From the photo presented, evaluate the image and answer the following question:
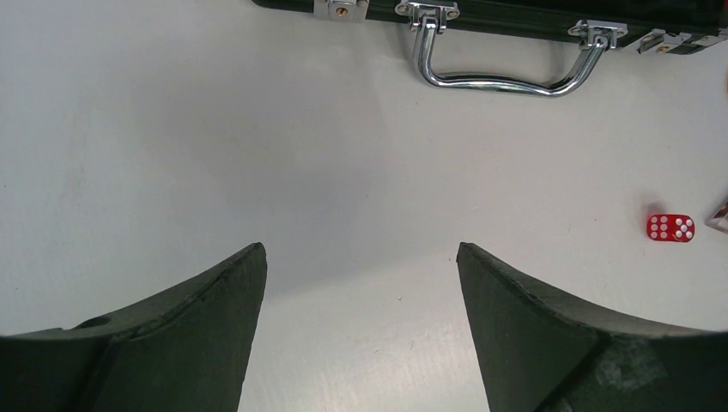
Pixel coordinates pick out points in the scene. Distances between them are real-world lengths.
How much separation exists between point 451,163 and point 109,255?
0.640 ft

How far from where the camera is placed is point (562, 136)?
241 mm

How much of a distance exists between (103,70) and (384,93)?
153mm

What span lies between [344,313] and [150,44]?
0.18 metres

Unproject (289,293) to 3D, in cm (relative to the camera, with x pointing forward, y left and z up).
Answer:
(20.3, 4.2, -4.7)

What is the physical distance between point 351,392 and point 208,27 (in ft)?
0.72

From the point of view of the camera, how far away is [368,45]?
22.1 centimetres

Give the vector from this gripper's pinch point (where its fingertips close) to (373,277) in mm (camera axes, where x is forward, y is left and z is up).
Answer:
(62, -6, -23)

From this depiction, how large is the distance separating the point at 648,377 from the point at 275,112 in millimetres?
197

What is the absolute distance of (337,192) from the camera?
211 mm

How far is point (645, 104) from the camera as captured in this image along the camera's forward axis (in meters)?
0.25

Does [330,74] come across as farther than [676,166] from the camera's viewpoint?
No

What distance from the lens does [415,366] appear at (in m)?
0.21

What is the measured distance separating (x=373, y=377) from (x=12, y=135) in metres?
0.23

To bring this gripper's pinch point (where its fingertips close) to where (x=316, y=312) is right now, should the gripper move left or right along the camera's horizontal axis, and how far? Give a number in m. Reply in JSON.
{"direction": "left", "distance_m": 0.026}

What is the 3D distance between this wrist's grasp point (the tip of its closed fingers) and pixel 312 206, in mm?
68

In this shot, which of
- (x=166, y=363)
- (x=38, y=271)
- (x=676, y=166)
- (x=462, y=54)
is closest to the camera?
(x=166, y=363)

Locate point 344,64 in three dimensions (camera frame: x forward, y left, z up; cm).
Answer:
(21.8, 1.2, 8.4)

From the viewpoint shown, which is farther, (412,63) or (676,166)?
(676,166)

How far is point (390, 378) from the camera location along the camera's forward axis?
0.685 ft

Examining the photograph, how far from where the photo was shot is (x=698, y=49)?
24.3 cm

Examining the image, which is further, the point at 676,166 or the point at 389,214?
the point at 676,166

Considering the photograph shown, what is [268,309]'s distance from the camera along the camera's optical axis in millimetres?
200

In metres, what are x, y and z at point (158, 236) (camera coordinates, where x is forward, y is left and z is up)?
(0.193, 0.109, -0.015)

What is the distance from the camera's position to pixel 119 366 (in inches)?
2.37

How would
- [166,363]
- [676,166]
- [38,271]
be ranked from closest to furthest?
[166,363]
[38,271]
[676,166]

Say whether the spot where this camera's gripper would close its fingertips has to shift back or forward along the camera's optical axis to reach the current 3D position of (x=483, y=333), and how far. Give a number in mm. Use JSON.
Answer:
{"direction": "back", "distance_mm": 32}
